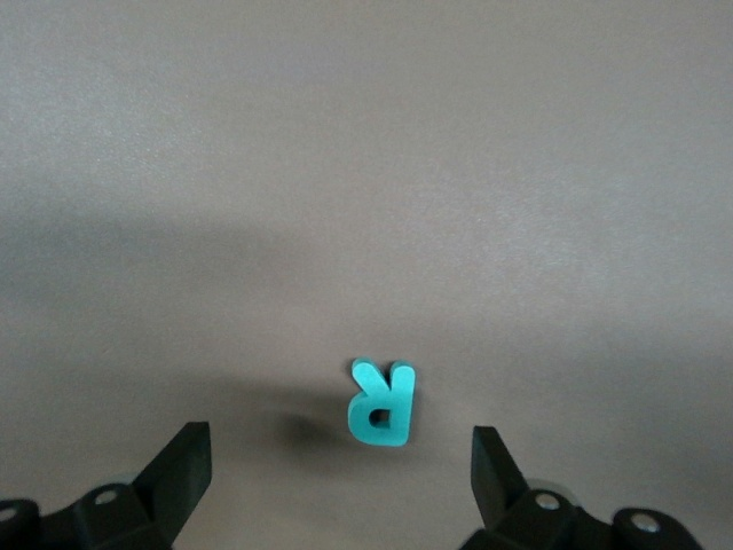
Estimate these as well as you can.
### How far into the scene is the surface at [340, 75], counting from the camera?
17.3cm

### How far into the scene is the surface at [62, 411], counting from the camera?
17.4cm

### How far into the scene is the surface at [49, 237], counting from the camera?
16.8cm

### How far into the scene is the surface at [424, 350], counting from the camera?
18.5cm

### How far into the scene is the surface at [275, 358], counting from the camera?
18.0cm

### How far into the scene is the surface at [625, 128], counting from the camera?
18.5cm

